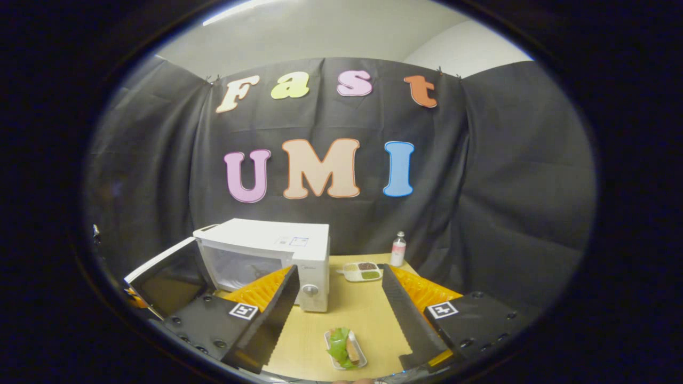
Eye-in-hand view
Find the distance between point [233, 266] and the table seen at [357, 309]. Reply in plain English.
roughly 494 mm
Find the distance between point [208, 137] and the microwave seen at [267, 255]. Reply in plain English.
roughly 877 mm
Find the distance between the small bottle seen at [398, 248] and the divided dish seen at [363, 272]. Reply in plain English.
roughly 205 mm
